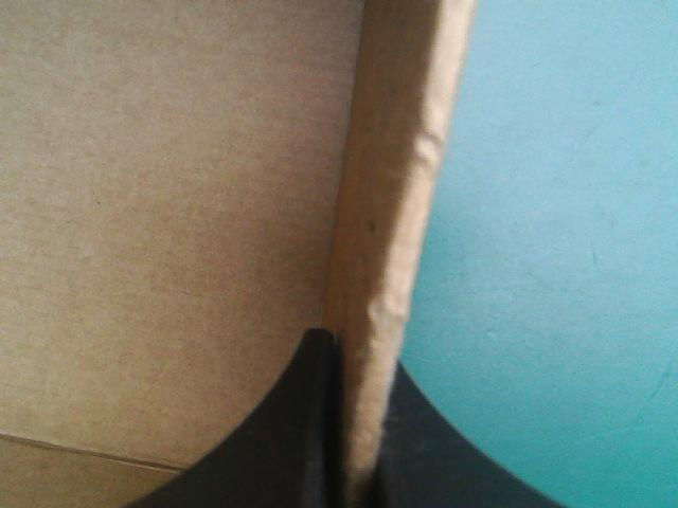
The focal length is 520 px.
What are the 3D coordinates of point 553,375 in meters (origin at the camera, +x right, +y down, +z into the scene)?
(0.084, 0.057, 0.205)

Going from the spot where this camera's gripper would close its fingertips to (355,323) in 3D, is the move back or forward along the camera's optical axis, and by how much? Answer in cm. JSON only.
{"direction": "back", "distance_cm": 2.9}

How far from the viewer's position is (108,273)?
17.5 centimetres

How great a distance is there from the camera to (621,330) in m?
0.201

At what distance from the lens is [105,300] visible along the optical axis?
176 mm

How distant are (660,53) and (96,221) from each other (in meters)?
0.203

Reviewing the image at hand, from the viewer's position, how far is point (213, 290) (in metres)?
0.175

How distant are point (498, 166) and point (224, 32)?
107 millimetres

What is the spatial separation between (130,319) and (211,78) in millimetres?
84

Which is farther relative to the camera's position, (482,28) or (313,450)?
(482,28)

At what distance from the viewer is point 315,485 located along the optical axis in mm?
64

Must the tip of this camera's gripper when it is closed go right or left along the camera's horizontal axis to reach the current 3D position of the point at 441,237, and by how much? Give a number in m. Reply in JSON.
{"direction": "right", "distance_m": 0.038}

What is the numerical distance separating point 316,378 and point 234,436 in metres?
0.021

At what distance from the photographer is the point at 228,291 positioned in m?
0.175

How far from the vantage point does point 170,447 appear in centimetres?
18.6

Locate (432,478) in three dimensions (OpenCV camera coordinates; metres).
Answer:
(0.012, 0.031, 0.065)

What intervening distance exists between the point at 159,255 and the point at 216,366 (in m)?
0.043

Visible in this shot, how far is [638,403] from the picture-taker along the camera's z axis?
205 millimetres

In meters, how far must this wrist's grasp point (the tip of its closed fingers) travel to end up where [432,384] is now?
0.098

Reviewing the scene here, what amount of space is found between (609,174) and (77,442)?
214 millimetres

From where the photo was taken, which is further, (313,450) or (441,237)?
(441,237)

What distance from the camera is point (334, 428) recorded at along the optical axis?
9.7 cm

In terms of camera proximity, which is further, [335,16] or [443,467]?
[335,16]

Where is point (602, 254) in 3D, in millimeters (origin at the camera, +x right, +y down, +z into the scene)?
(99, 9, 198)

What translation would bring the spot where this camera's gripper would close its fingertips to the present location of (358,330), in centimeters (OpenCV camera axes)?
(0.2, -1.5, -3.4)
